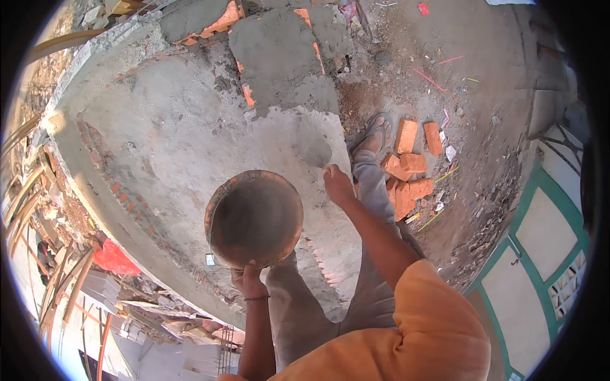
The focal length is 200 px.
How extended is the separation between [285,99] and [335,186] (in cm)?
29.5

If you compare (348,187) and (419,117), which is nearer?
(348,187)

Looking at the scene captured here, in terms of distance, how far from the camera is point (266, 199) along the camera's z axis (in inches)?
22.56

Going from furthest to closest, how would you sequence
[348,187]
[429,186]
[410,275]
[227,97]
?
[429,186]
[227,97]
[348,187]
[410,275]

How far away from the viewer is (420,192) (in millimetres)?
849

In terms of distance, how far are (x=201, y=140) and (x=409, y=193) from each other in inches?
40.51

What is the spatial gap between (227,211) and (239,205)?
4.1 cm

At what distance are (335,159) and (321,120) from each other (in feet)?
0.465

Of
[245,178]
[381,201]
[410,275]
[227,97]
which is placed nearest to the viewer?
[410,275]

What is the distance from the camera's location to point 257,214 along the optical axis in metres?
0.564

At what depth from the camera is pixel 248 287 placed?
1.280 feet

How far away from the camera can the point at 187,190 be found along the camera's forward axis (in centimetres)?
96.2

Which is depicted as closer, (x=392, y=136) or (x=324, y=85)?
(x=324, y=85)

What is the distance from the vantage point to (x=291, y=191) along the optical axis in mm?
512

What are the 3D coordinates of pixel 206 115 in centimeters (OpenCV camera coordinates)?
(-40.7, -31.7, 76.2)

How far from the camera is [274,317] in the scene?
1.621ft

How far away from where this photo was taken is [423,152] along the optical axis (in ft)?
2.676

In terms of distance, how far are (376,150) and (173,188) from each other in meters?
1.053

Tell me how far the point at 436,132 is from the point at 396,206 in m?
0.425

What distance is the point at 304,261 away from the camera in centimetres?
135.5

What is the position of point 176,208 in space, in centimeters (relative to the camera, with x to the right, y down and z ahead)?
(-74.3, 13.2, 101.7)

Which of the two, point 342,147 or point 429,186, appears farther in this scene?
point 429,186

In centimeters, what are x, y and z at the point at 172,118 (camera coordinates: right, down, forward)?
(-60.1, -32.6, 74.9)
